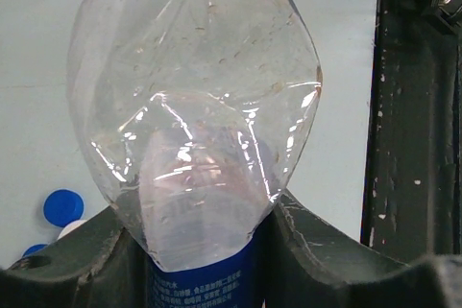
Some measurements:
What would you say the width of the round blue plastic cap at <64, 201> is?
3.2 cm.

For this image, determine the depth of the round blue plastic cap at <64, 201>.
33.7 cm.

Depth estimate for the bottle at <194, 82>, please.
9.0 cm.

